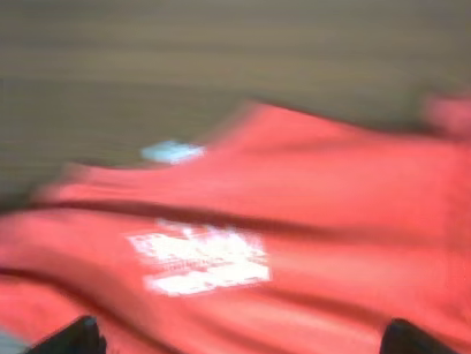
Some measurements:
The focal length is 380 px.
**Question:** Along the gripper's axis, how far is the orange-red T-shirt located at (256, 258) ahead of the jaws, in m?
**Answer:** About 0.220 m, forward only.

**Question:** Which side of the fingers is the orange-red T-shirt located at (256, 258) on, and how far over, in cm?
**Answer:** I'd say 1.3 cm to the right.

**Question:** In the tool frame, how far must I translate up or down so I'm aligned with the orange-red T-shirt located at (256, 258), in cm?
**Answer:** Move the gripper 12.2 cm down.

